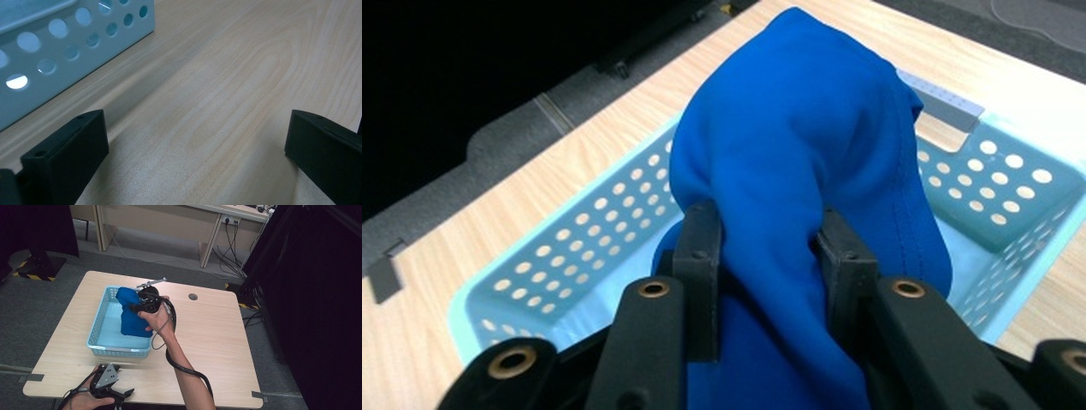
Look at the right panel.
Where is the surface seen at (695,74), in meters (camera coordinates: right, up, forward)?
(-0.029, 0.136, 0.387)

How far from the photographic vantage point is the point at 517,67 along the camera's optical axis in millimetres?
1169

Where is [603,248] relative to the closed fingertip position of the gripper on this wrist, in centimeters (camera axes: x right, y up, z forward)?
(-9.4, -2.5, 15.2)

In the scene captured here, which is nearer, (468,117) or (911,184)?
(911,184)

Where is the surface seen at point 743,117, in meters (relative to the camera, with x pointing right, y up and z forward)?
(0.005, 0.021, 0.090)

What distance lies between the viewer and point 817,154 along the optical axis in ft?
0.29

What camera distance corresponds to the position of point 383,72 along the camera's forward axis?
3.029 feet

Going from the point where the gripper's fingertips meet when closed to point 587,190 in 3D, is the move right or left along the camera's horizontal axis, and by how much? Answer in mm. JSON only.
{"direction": "left", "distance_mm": 93}

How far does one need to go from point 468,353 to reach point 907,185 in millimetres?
217

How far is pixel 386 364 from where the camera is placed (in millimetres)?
282

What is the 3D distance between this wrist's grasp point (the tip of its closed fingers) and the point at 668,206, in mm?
184

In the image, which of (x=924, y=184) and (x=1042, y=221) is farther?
(x=924, y=184)

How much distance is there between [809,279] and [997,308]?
0.14 metres

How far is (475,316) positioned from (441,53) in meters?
1.11

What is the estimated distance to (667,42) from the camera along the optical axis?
1.46 metres

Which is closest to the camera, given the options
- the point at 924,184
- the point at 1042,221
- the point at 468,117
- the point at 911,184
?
the point at 911,184

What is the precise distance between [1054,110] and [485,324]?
1.443ft

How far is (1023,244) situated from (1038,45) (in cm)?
149.1

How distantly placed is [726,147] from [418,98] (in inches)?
50.28

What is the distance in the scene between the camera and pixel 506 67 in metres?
1.14

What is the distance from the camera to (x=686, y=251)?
0.07 meters

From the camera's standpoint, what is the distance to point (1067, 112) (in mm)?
298

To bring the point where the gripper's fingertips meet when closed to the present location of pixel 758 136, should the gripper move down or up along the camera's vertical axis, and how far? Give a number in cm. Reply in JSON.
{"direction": "up", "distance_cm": 2.3}

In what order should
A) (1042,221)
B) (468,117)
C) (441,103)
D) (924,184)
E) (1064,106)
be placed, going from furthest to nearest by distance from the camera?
(468,117) → (441,103) → (1064,106) → (924,184) → (1042,221)

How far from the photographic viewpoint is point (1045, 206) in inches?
8.30

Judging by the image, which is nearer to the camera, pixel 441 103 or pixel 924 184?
pixel 924 184

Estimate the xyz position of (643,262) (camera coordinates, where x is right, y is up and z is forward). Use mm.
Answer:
(-62, -45, 288)
